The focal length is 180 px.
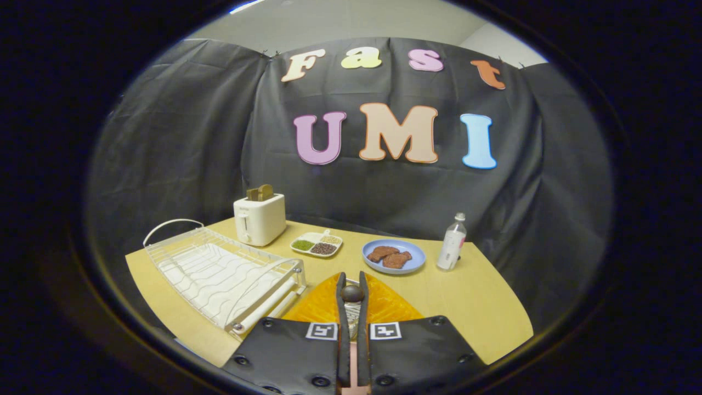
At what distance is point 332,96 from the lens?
2.466 feet

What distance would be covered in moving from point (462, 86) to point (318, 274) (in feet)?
3.49

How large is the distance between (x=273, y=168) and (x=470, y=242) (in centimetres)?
105.9

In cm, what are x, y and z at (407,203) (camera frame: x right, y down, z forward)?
(22.7, -0.6, 75.7)

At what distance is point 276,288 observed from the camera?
0.26m

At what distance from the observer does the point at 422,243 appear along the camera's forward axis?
61.9 centimetres

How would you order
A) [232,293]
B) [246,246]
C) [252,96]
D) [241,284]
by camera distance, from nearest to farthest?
[232,293] < [241,284] < [246,246] < [252,96]

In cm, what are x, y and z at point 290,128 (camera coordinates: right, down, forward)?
(-35.1, -47.7, 85.5)

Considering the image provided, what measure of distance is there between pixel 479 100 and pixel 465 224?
685 mm

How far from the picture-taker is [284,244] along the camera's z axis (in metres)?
0.58

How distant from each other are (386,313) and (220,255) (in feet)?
1.79

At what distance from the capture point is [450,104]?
601 mm

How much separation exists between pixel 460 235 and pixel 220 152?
120.6 cm

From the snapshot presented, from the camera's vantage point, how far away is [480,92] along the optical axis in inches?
20.73

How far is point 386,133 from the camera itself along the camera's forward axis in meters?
0.71

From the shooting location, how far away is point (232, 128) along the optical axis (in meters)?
0.80

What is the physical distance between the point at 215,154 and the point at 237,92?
0.48 meters

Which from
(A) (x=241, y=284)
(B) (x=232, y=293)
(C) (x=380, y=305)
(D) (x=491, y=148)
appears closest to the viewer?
(C) (x=380, y=305)

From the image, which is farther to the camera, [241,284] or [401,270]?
[401,270]

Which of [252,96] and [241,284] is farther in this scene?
[252,96]

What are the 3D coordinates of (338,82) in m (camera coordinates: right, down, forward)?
(-0.087, -0.736, 0.724)

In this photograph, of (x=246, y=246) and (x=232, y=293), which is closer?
(x=232, y=293)

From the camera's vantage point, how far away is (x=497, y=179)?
1.898 ft
